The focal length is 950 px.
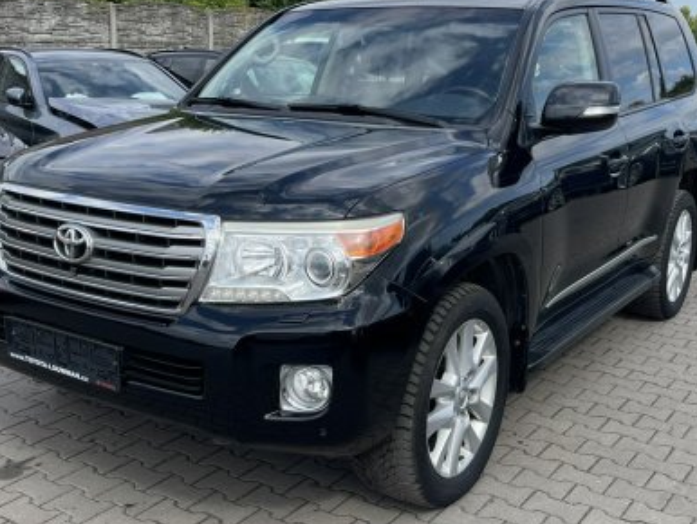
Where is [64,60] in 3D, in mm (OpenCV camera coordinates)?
(-2717, -1924, 8942)

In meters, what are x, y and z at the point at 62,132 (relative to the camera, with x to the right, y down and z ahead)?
(-2.47, -1.11, 8.07)

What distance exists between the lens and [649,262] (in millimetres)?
5626

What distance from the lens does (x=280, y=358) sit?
2.93 metres

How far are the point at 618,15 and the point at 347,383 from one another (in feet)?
10.3

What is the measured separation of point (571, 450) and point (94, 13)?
13294 mm

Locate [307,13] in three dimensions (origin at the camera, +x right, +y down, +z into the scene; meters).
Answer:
(-0.21, -1.25, 4.76)

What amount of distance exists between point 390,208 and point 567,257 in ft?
4.81

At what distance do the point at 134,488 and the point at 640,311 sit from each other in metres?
3.76

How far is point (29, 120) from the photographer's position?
327 inches

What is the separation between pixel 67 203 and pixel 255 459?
4.40 ft

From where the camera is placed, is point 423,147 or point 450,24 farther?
point 450,24

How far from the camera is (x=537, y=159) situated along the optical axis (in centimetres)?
392

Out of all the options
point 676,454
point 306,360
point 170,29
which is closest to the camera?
point 306,360

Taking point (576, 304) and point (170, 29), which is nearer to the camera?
point (576, 304)

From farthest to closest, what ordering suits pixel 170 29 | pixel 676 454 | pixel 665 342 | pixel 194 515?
pixel 170 29 → pixel 665 342 → pixel 676 454 → pixel 194 515

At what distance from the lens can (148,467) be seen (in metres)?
3.83

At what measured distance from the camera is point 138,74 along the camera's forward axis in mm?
9266

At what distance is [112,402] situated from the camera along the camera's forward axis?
3242 mm

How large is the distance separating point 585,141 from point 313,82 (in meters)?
1.28

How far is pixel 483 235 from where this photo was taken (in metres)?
3.41

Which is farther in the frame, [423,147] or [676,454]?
[676,454]

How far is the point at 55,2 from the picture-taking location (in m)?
14.5
